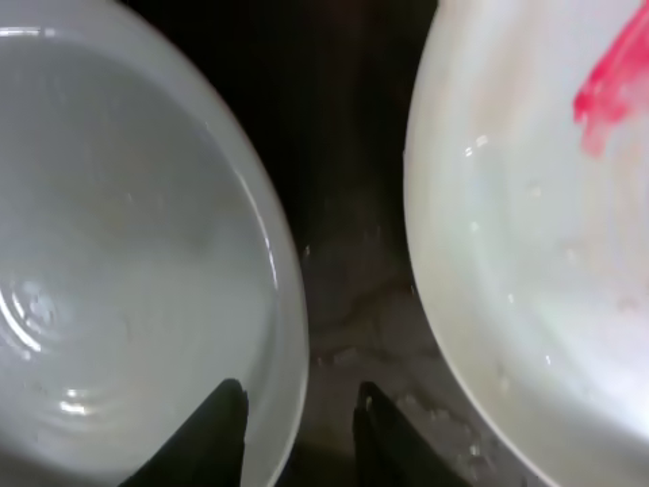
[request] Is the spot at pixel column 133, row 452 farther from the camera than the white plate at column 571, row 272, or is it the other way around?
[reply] the spot at pixel column 133, row 452
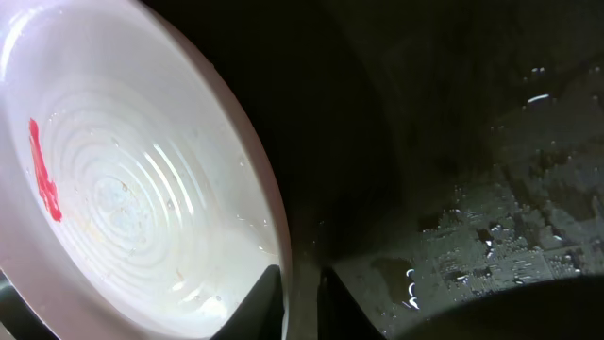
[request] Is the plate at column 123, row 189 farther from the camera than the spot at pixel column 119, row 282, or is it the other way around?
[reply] the spot at pixel column 119, row 282
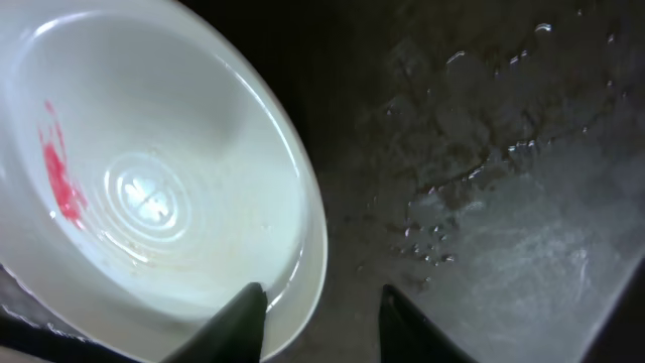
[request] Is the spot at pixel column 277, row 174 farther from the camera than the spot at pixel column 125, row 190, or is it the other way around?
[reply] the spot at pixel column 125, row 190
